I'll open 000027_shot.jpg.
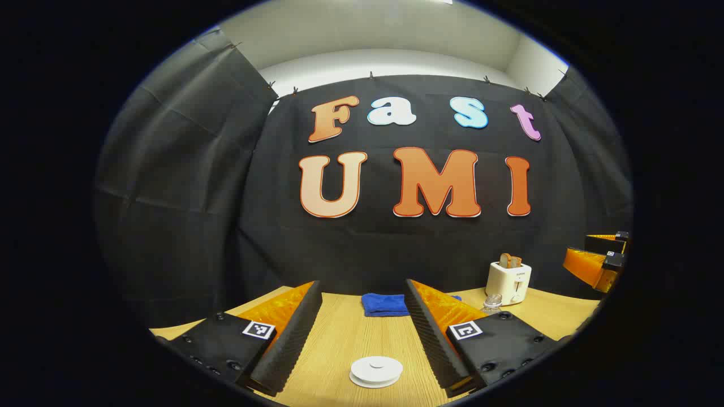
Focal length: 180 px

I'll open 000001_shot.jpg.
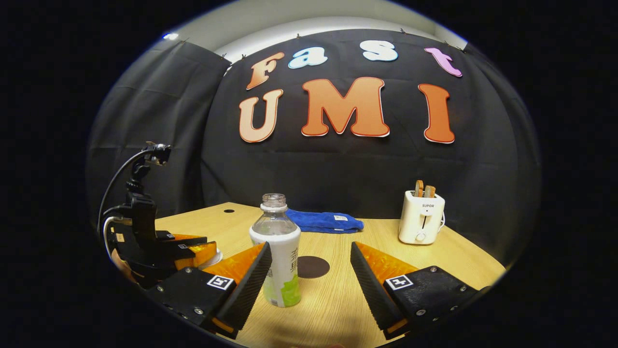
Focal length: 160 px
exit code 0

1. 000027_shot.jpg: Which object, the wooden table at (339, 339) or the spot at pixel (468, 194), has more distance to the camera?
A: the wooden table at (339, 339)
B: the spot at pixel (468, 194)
B
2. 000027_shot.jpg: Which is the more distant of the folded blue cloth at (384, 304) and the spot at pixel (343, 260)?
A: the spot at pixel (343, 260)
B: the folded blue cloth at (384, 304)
A
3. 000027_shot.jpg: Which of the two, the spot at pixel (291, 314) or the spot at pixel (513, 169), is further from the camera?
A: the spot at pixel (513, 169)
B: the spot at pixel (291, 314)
A
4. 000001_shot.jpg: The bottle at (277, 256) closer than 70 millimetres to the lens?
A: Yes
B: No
B
